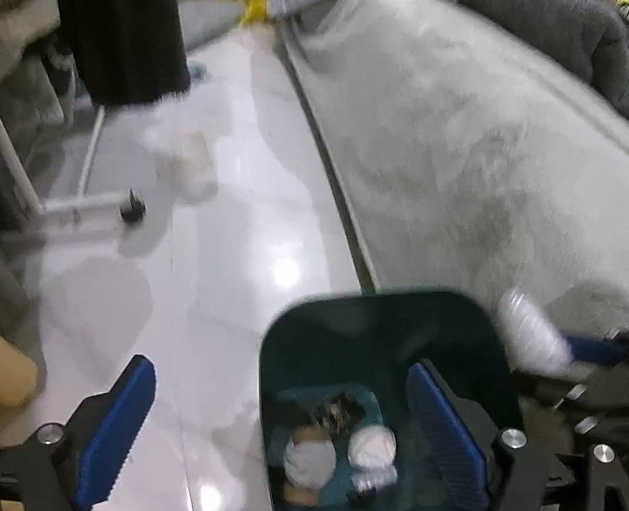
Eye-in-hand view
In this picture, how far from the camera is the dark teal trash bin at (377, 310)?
12.7 in or so.

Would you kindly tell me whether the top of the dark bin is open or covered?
Open

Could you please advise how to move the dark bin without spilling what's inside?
Keep it upright and level

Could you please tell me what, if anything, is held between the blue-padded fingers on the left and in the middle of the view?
Nothing appears to be gripped between them, though the middle finger reaches over the dark bin.

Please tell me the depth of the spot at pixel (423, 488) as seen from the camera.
The camera is 16.4 in from the spot at pixel (423, 488).

